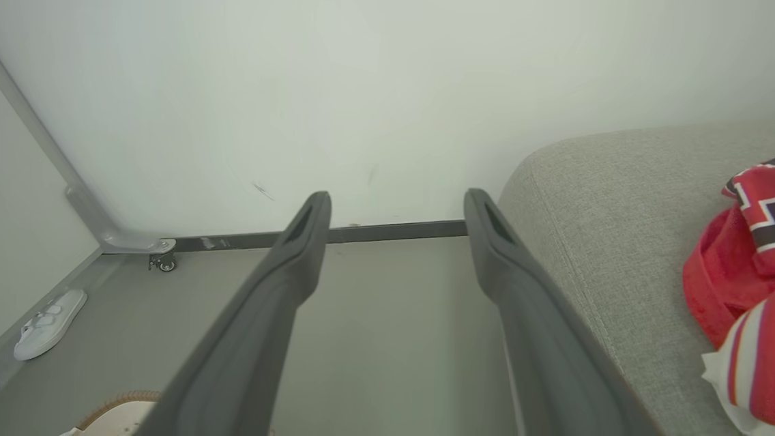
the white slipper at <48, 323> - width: 2.9 inches
